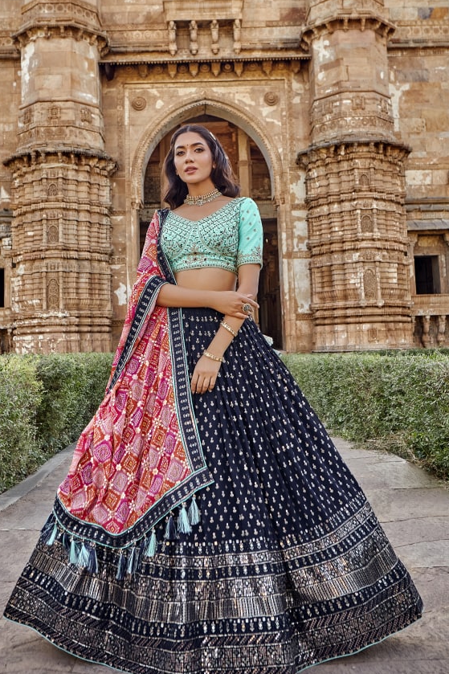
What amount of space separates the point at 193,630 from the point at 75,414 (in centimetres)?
636

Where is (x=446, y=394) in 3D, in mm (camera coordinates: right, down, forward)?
(1576, 394, 4747)

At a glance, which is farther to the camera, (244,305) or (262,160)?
(262,160)

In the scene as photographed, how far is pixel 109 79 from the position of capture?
1570 centimetres

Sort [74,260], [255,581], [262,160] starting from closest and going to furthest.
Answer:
[255,581]
[74,260]
[262,160]

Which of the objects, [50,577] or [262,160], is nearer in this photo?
[50,577]

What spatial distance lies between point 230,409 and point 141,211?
1593 cm

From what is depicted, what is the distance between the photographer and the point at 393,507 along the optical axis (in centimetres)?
453

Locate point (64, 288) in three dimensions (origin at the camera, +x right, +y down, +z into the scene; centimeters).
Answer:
(-354, -108, 1433)

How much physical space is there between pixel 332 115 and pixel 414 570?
13.2 m

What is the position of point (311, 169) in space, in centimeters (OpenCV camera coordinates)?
(207, -400, 1530)

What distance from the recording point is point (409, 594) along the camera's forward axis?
2.45m

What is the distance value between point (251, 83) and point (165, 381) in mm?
14932

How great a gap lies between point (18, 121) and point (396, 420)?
12.8 metres

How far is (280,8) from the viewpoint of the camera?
15879 millimetres

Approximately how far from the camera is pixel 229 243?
8.74ft

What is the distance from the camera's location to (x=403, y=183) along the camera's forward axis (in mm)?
15452

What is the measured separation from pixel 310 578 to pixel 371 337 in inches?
490

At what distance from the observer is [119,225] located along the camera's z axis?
50.9ft

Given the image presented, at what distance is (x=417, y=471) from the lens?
5341mm

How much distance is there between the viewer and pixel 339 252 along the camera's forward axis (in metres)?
14.8

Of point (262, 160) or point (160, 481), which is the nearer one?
point (160, 481)

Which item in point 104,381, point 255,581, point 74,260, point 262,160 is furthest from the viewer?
point 262,160
